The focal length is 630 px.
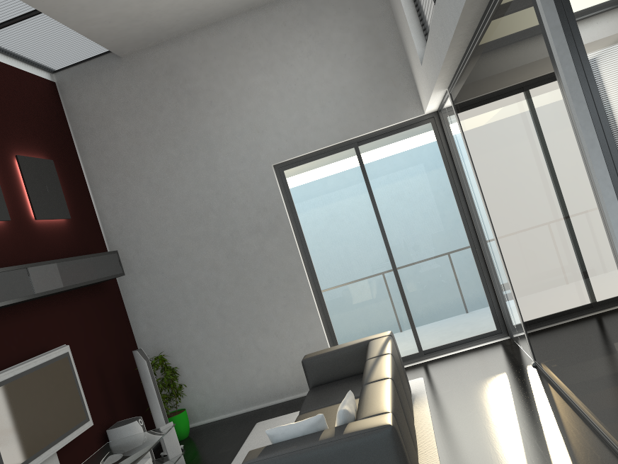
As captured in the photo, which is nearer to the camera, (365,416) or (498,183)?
(365,416)

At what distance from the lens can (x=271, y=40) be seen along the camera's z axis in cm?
730

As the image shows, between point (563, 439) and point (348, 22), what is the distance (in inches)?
196

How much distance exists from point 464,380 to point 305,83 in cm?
372

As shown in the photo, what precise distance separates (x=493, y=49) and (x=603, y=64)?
1.17 m

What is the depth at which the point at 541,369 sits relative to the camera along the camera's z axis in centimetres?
555

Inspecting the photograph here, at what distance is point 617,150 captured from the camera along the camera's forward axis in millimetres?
2563

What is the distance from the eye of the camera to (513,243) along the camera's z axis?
5.00 meters

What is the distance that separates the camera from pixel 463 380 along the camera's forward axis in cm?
607

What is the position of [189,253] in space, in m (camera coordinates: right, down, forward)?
(-1.43, 0.26, 7.52)

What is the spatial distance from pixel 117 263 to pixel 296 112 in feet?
8.83

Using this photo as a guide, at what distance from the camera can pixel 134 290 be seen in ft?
25.0

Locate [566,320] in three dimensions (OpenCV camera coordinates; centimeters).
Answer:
(163, 56, 399)

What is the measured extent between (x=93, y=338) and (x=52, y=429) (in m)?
1.57

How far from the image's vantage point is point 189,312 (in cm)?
755

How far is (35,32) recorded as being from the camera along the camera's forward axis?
21.0ft

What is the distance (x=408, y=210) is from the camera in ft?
24.0

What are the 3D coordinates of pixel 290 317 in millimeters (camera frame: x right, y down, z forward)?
(-217, 1007, 7394)

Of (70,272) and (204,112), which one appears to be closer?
(70,272)

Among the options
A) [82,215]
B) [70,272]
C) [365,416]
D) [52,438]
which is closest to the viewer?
[365,416]

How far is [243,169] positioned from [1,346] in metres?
3.28

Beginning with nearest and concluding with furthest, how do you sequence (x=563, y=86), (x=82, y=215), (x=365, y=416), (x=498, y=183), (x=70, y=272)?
(x=563, y=86)
(x=365, y=416)
(x=498, y=183)
(x=70, y=272)
(x=82, y=215)
